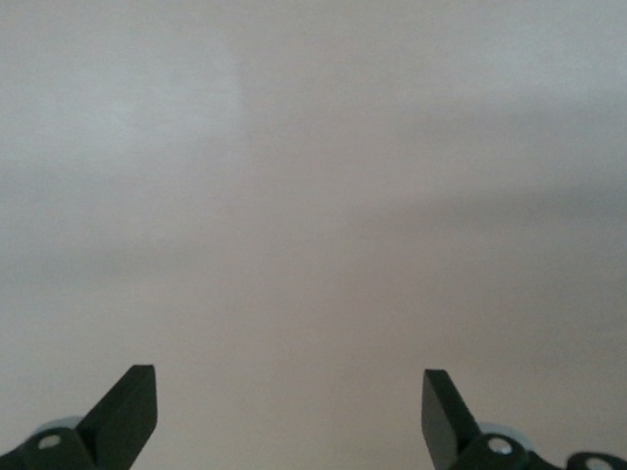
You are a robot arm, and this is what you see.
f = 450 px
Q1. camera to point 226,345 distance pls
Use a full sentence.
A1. The depth of point 226,345 is 54.6 cm.

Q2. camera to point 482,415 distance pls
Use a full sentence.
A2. The depth of point 482,415 is 55.4 cm.

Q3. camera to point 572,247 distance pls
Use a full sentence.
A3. The depth of point 572,247 is 49.6 cm.

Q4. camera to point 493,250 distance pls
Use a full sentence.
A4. The depth of point 493,250 is 50.1 cm.

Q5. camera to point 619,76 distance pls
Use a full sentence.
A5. The depth of point 619,76 is 44.8 cm.

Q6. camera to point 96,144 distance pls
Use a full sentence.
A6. The depth of point 96,144 is 49.1 cm.

